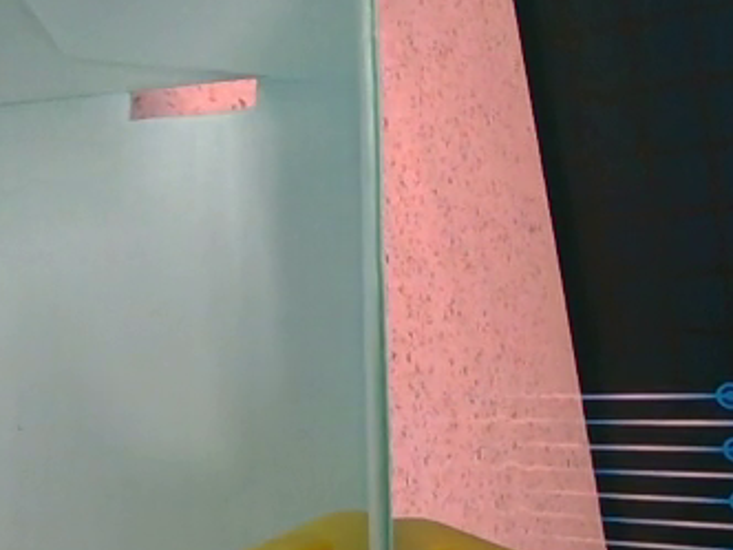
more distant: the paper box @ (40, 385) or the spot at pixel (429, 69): the spot at pixel (429, 69)
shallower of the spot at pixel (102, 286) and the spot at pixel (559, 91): the spot at pixel (102, 286)
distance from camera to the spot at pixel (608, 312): 54 centimeters
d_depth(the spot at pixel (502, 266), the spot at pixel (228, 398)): 31 centimeters
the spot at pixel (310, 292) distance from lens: 12 centimeters
